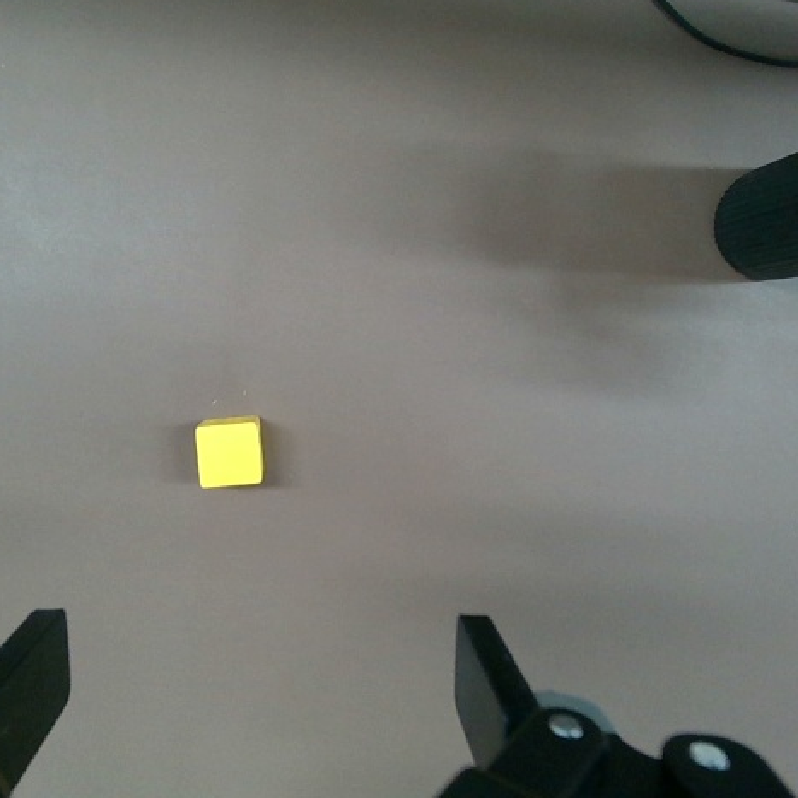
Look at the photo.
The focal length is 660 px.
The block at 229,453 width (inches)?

Probably around 2.1 in.

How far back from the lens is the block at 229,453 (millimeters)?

It's about 526 mm away.

